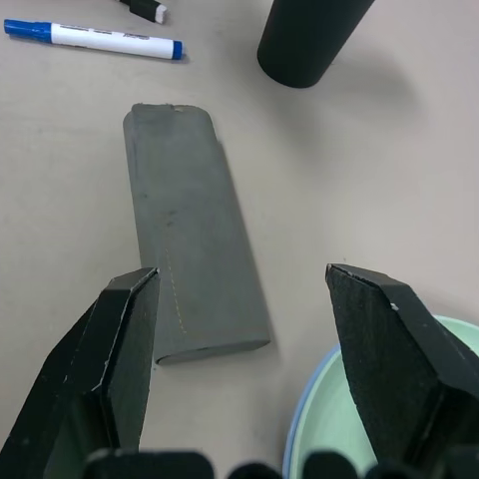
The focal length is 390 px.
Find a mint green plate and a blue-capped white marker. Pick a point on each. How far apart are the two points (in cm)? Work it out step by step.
Mint green plate: pixel (327, 423), depth ≈ 19.8 cm
Blue-capped white marker: pixel (46, 32), depth ≈ 26.9 cm
Offset across the image ≈ 29.3 cm
Depth offset = 26.9 - 19.8 = 7.1 cm
Total distance = √(offset across the image² + depth offset²) = √(29.3² + 7.1²) = 30.1 cm
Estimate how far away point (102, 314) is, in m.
0.07
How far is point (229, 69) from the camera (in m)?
0.30
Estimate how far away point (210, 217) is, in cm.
22.7
